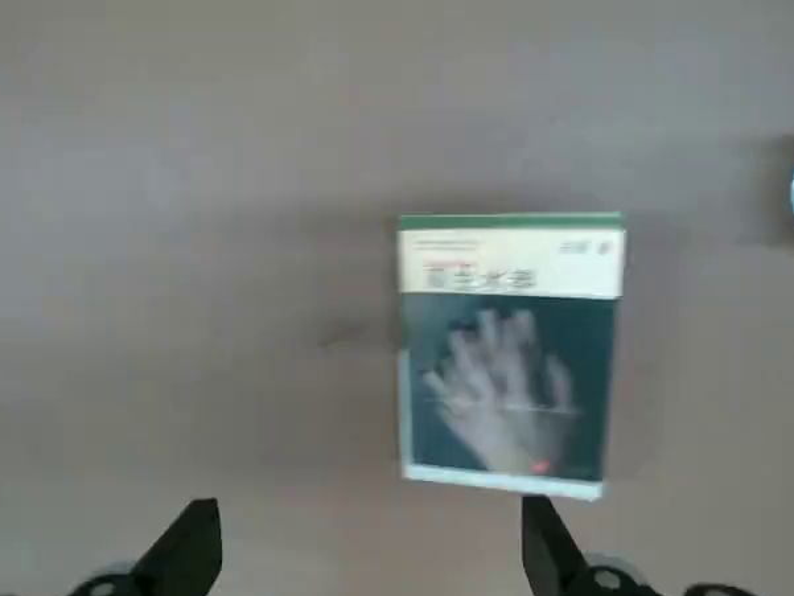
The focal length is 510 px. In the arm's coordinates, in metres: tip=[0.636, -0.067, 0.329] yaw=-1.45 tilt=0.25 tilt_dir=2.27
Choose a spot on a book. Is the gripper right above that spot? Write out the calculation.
Book: pixel (510, 356)
Going straight down, the gripper lands at: (464, 304)
Offset right in the image ≈ 0.038 m
Offset up in the image ≈ -0.042 m
Image right, in the arm's axes = (cos(yaw), sin(yaw)) = (cos(-1.45), sin(-1.45)) = (0.121, -0.993)
Image up, in the arm's axes = (-sin(yaw), cos(yaw)) = (0.993, 0.121)
Move = offset right × image right + offset up × image up = 0.038 × (0.121, -0.993) + (-0.042) × (0.993, 0.121) = (-0.037, -0.043) m
Target = tip + move = (0.636, -0.067) + (-0.037, -0.043) = (0.599, -0.110) m
Length of the move = √((-0.037)² + (-0.043)²) = 0.057 m
Lined up (within 0.02 m)? 0.057 ≥ 0.02, so no
